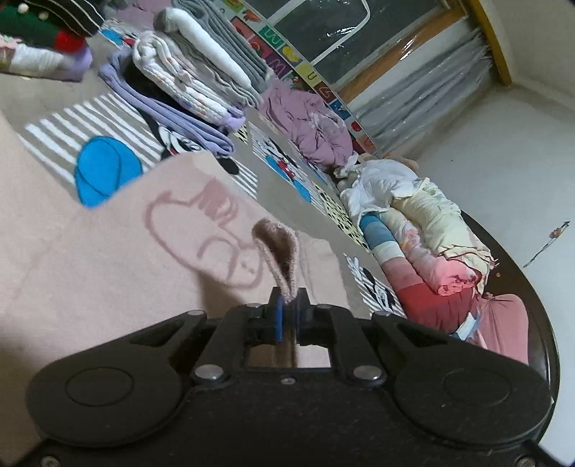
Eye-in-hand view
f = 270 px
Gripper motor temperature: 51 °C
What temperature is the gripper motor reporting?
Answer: 51 °C
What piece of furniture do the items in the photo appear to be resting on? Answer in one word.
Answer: Bed
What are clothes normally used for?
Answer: They are worn to cover the body and keep it warm.
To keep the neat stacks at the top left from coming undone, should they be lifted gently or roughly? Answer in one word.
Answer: Gently
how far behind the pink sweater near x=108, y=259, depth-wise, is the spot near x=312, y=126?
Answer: by 127.9 cm
